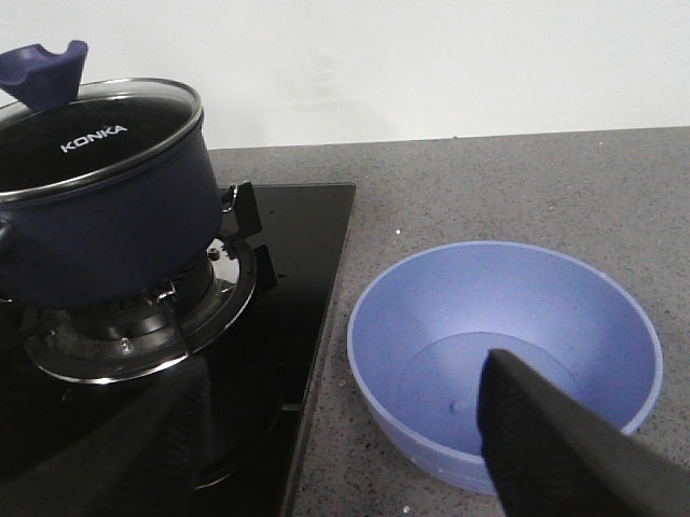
### How deep is the light-blue bowl @ 453,312 relative to the fingertips, in the gripper's pointing direction, in centimeters? Tell me briefly.
That'd be 20.4 cm.

### What lateral offset separates the light-blue bowl @ 453,312 from the gripper's fingertips, in centimeters? Tell me briefly.
My estimate is 6.9 cm to the right.

